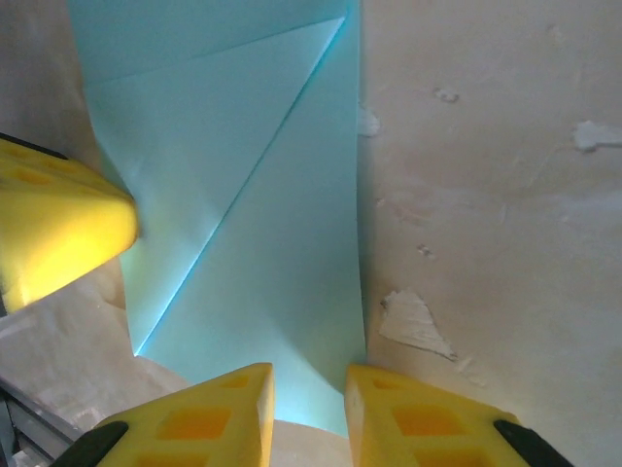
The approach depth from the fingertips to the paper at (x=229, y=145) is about 2.8 cm.
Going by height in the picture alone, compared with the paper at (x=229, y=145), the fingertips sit lower.
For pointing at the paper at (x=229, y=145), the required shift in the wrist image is up.
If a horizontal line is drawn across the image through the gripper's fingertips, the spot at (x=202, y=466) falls below it.
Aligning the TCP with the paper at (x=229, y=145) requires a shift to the left.
